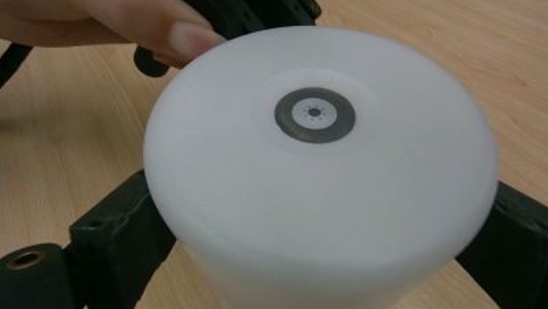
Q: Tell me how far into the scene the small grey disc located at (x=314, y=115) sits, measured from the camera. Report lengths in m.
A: 0.064 m
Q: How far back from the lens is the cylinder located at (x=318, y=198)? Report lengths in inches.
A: 2.0 in
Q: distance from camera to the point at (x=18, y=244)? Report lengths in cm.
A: 18.1 cm
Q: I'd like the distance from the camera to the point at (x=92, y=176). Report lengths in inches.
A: 8.3 in
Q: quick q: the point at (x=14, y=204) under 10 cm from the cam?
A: no
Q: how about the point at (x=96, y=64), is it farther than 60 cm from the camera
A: no
